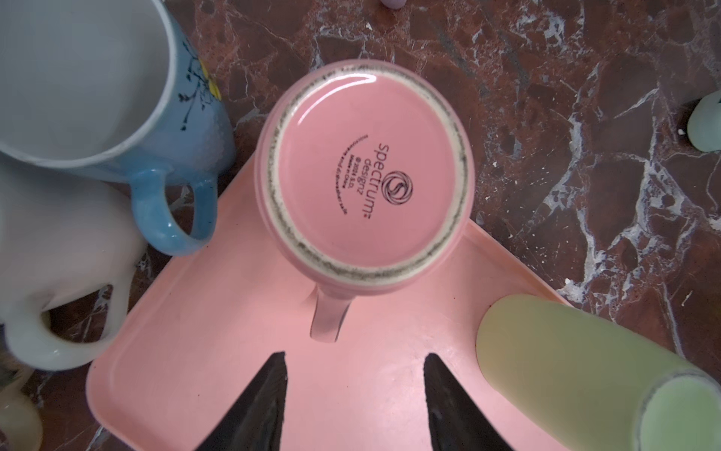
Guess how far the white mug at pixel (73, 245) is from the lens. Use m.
The estimated depth of the white mug at pixel (73, 245) from the camera is 0.123 meters.
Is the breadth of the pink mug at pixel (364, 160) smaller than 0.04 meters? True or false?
False.
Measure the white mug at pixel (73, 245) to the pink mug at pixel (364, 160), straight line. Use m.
Straight-line distance, the white mug at pixel (73, 245) to the pink mug at pixel (364, 160): 0.147 meters.
